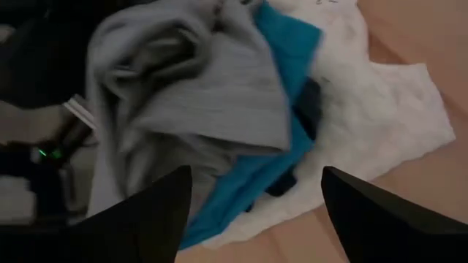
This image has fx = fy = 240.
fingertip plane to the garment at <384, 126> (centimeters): 8.2
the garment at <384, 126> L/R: right
